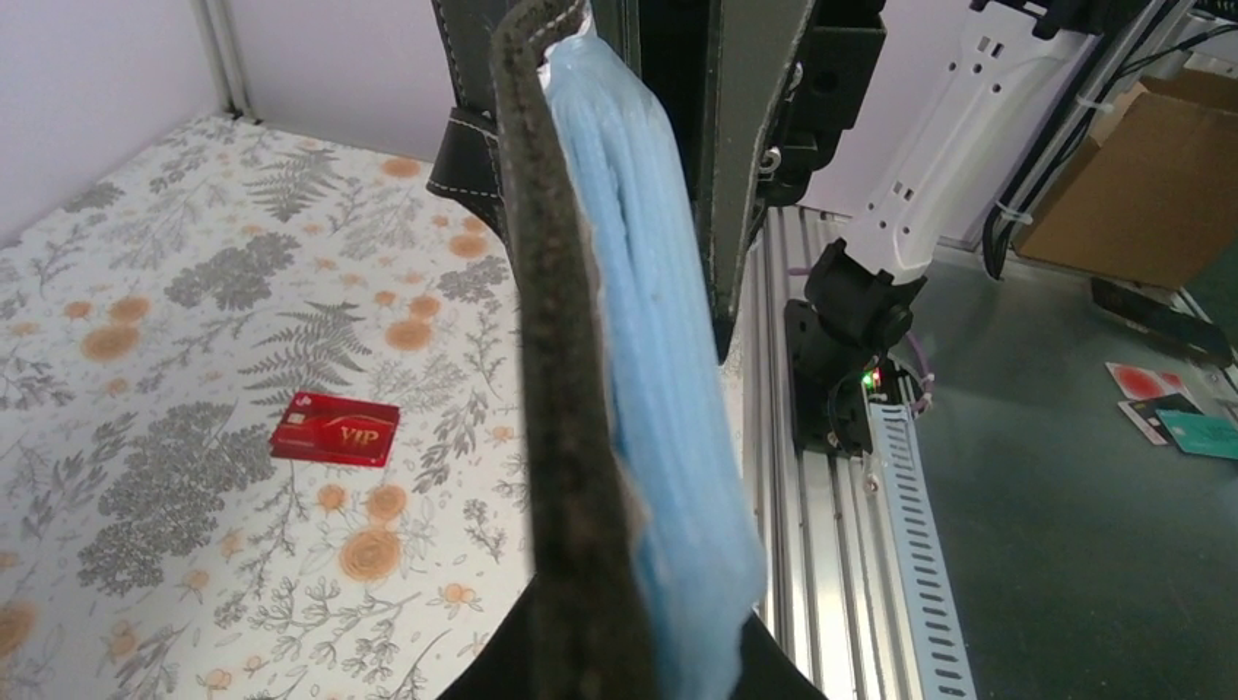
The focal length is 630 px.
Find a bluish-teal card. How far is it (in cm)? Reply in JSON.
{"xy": [1205, 433], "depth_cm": 65.4}
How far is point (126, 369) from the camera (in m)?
0.51
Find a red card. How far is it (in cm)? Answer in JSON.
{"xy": [333, 429], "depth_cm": 49.8}
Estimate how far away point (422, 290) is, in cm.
62.6
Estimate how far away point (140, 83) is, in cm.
69.4
